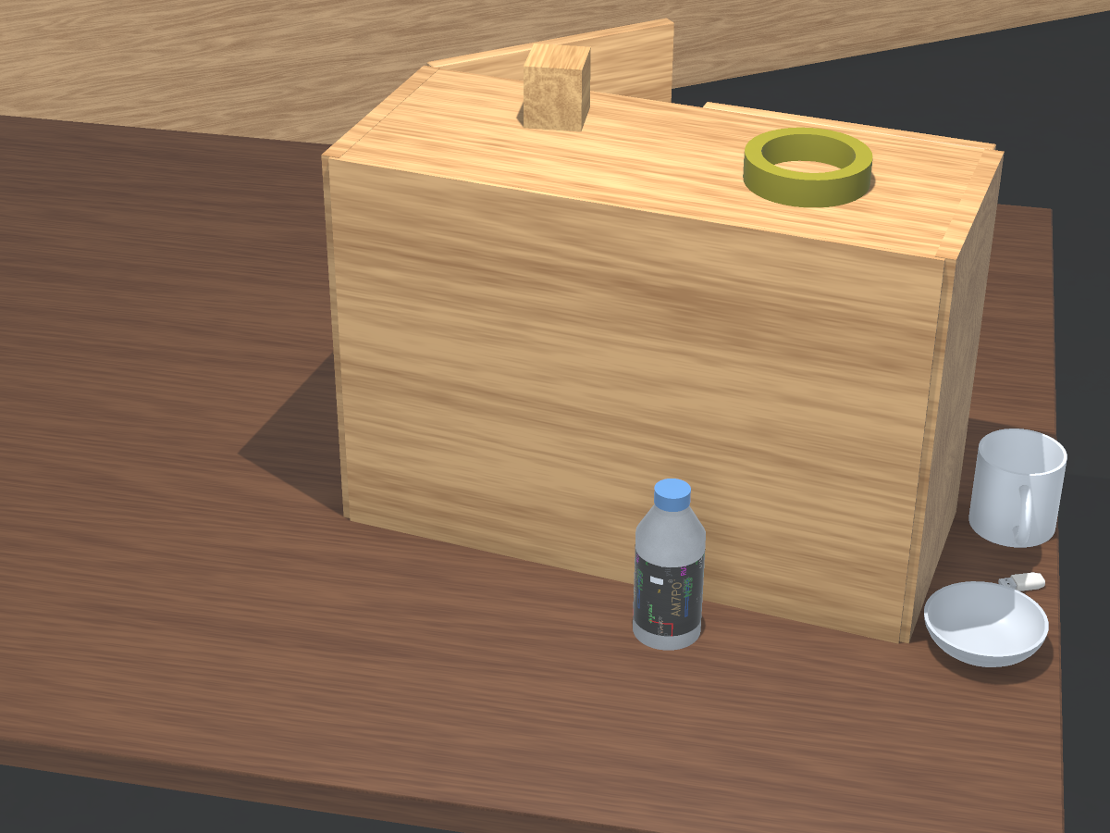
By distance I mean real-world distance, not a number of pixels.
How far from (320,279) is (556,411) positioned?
2.066ft

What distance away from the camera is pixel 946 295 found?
5.002 feet

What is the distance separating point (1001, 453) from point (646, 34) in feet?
1.71

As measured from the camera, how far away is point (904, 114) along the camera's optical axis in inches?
181.89

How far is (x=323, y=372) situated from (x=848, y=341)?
0.70 m

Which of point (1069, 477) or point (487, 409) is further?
point (1069, 477)

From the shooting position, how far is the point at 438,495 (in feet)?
5.90

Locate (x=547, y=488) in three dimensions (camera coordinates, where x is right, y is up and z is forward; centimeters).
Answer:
(-0.7, -6.3, 175.0)

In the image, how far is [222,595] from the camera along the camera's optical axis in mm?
1753

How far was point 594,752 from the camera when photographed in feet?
5.18

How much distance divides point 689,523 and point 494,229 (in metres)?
0.29

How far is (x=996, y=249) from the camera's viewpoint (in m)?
2.33

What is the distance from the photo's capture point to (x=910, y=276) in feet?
5.00

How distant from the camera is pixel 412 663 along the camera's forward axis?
5.493 feet

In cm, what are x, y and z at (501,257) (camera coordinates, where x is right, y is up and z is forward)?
(-4.4, 13.1, 164.7)

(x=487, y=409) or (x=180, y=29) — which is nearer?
(x=487, y=409)

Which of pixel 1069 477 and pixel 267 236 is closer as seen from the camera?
pixel 267 236
